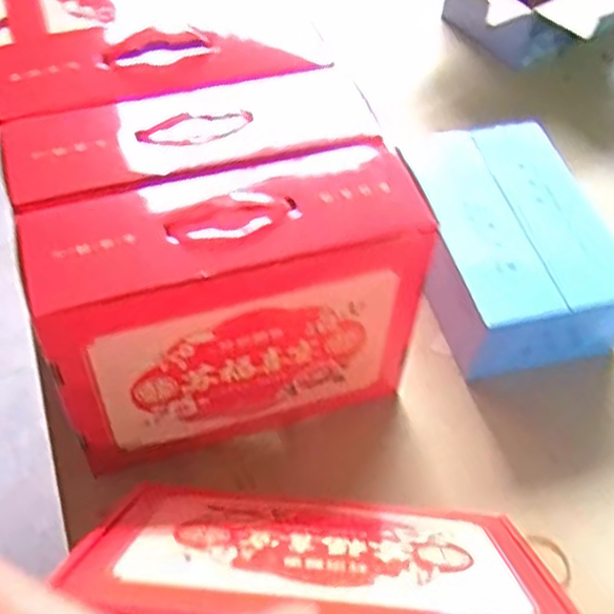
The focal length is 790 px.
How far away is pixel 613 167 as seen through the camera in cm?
114.3

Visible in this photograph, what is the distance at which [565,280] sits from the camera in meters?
0.858

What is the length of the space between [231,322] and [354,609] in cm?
27.3

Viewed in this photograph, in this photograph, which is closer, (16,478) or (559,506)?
(559,506)

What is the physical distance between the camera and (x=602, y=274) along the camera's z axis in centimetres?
87.6

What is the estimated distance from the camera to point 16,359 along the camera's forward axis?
5.549ft

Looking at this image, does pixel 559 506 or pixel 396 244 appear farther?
pixel 559 506

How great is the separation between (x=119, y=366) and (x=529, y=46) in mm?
870

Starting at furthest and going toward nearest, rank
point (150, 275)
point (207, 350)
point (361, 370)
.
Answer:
point (361, 370) > point (207, 350) > point (150, 275)

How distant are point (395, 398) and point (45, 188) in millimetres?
432

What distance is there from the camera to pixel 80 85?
2.484 feet

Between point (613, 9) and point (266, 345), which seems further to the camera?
point (613, 9)

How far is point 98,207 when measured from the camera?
0.659 meters

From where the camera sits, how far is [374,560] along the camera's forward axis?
56.9 centimetres

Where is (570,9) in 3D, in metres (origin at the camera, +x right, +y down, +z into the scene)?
(0.402, -0.454, 1.183)

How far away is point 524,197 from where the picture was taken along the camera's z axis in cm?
94.3

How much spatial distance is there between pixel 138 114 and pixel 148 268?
192 millimetres

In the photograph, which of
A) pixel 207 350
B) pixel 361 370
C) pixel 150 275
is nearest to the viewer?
pixel 150 275

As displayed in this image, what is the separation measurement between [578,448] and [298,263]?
426 millimetres

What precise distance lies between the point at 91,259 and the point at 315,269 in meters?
0.181

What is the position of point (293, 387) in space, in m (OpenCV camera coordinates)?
(-0.013, 0.080, 0.788)

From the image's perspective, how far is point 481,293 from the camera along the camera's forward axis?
849 mm

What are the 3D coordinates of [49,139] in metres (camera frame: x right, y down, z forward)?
(-0.230, -0.150, 0.713)
